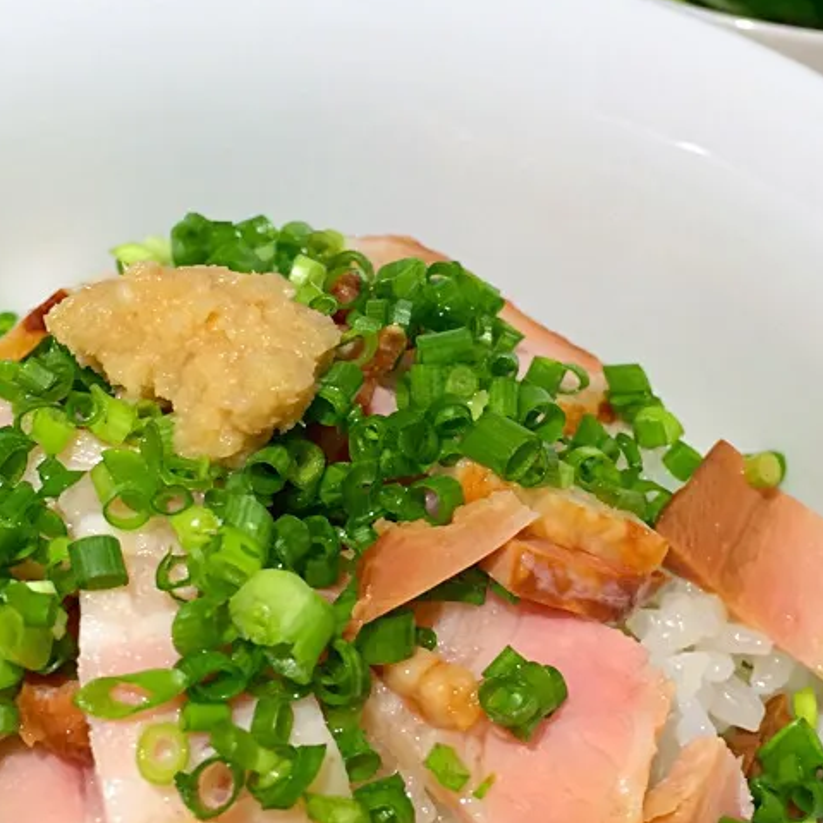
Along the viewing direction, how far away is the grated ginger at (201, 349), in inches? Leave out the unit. 12.2
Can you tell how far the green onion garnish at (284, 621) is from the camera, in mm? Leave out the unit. 287
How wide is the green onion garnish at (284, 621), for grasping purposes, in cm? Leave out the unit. 1.1
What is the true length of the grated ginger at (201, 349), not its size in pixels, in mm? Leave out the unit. 39
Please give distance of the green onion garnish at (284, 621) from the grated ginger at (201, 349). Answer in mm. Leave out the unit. 44
